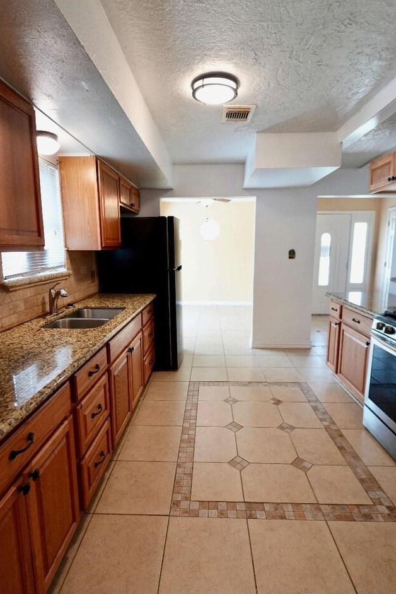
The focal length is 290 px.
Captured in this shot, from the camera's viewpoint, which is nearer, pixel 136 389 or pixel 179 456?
pixel 179 456

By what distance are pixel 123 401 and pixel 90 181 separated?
1.80 metres

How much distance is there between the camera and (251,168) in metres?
2.94

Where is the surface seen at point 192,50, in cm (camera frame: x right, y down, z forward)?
(-3, -137, 159)

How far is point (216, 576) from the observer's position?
130cm

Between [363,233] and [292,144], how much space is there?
374 cm

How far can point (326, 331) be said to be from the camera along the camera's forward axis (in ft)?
16.2

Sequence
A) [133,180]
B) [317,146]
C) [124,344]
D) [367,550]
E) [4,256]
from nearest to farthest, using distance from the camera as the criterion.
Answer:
1. [367,550]
2. [4,256]
3. [124,344]
4. [317,146]
5. [133,180]

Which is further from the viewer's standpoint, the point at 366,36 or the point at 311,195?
the point at 311,195

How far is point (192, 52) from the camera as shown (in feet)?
5.28

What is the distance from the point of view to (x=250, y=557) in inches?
54.3

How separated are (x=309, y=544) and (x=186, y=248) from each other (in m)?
5.67

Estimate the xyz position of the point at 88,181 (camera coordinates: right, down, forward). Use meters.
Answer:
(-0.91, -0.96, 2.39)

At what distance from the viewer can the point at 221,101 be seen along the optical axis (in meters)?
2.02

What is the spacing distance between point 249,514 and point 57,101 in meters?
2.43

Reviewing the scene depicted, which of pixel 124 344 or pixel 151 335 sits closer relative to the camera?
pixel 124 344

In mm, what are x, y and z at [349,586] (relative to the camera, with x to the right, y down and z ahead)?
(661, 1266, 1269)

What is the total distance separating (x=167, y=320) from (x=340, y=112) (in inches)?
100

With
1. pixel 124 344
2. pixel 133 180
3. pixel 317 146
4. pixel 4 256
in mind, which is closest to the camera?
pixel 4 256

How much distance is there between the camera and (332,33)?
1480mm

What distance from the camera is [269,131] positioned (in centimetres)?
272

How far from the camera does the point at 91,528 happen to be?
60.3 inches

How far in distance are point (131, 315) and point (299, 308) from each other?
2663 mm
